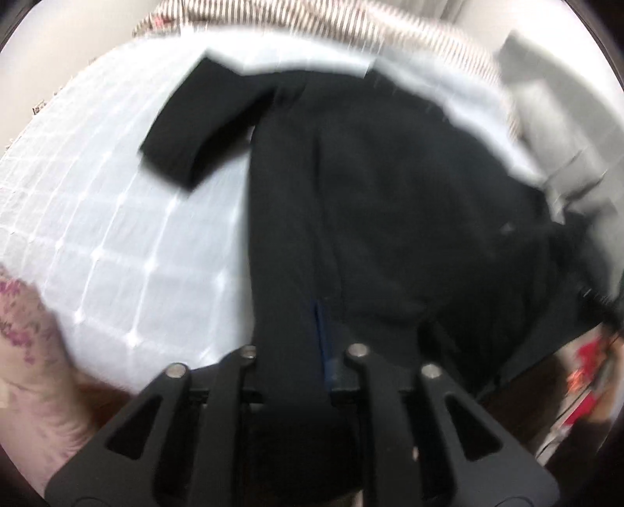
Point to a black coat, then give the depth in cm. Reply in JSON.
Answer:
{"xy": [390, 194], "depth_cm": 24.2}

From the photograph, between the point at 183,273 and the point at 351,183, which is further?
the point at 351,183

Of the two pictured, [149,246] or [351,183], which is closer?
[149,246]

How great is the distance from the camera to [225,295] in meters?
0.199

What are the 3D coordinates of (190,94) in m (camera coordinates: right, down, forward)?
(-0.152, -0.210, 0.250)

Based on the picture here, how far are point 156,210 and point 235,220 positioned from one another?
9.0cm

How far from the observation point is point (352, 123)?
0.954ft

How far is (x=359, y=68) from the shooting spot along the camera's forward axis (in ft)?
1.817

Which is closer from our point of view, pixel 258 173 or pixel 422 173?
pixel 258 173

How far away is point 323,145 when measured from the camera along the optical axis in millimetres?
255

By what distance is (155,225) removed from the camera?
0.699ft

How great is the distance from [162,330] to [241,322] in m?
0.071

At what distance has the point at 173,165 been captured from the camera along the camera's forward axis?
238 millimetres

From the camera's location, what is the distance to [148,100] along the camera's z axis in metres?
0.304

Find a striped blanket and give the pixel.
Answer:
[312,27]

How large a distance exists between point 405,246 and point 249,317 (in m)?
0.159

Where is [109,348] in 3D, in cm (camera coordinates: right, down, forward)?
(-17.3, 8.8, 14.7)

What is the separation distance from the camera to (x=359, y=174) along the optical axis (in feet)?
0.801

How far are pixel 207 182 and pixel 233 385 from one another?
9.45 inches
